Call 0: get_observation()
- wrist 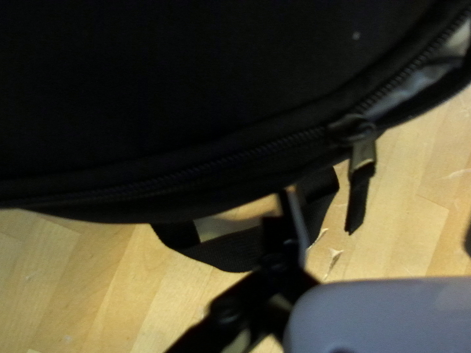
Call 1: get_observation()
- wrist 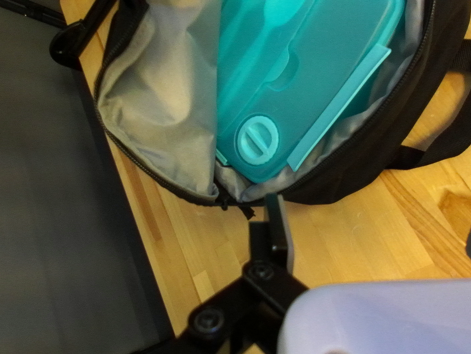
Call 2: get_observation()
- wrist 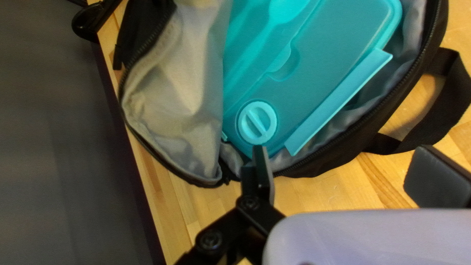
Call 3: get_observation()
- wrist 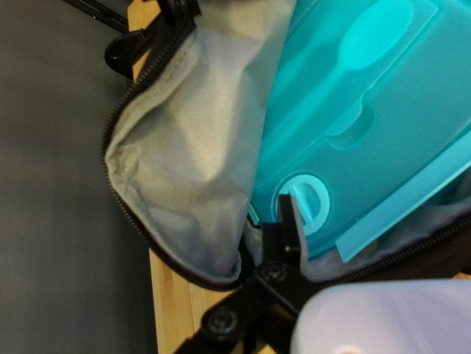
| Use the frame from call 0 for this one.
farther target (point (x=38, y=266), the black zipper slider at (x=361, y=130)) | point (x=38, y=266) |
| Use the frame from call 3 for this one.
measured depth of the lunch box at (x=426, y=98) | 19 cm |
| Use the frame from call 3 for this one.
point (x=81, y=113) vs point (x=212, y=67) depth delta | 43 cm |
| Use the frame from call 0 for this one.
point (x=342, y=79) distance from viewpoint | 11 cm |
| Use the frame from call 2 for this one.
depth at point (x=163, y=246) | 45 cm |
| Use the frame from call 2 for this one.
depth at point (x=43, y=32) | 57 cm |
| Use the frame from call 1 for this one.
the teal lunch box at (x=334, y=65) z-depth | 26 cm |
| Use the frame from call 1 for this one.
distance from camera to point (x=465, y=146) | 27 cm |
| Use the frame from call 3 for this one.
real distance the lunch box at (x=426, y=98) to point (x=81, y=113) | 58 cm |
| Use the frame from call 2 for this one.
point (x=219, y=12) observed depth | 21 cm |
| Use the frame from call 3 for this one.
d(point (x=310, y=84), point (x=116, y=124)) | 14 cm |
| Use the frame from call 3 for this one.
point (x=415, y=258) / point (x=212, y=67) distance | 15 cm |
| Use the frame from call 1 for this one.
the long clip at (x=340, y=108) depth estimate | 25 cm |
